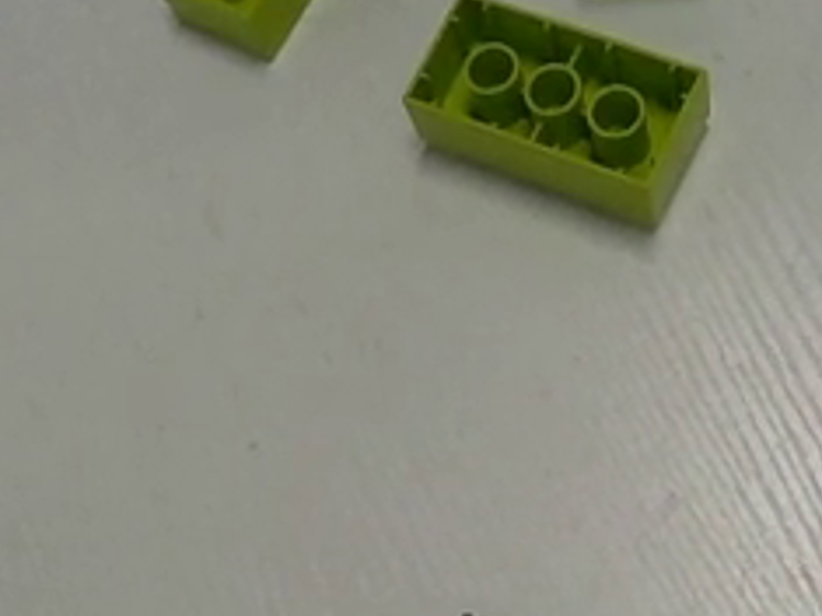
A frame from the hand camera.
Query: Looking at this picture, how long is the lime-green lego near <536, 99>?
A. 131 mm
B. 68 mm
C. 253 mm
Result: B. 68 mm
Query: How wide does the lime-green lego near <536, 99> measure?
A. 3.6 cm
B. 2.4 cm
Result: A. 3.6 cm
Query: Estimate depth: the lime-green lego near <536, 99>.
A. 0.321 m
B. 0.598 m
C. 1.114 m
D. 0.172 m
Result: A. 0.321 m
